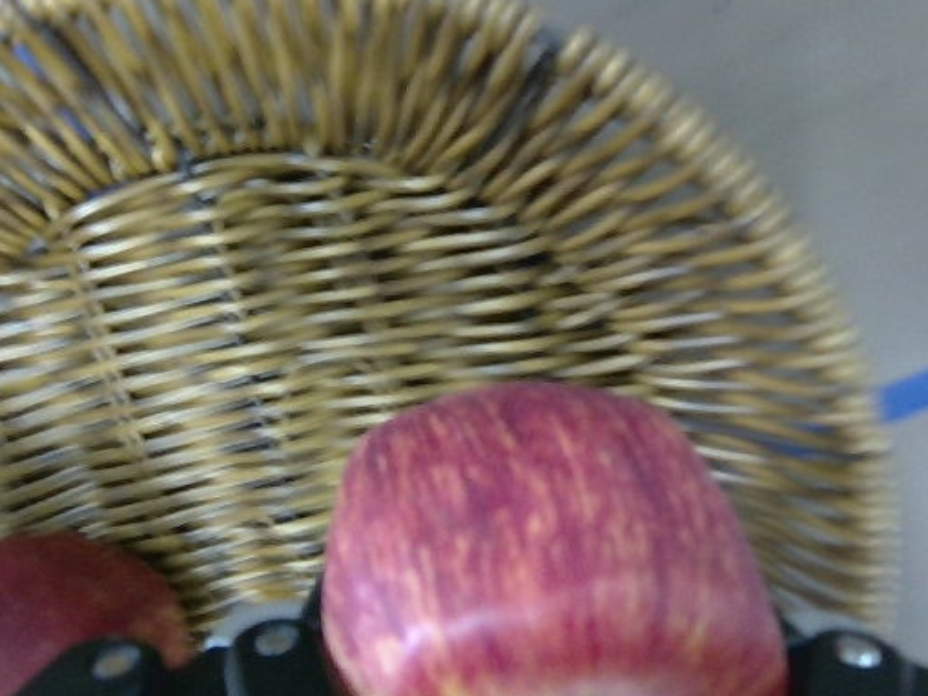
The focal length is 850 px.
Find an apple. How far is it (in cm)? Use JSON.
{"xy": [540, 558], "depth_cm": 10.1}
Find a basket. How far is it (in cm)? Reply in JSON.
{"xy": [195, 212], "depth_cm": 19.4}
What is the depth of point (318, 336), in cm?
20.5
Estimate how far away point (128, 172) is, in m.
0.191
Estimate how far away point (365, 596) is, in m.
0.105
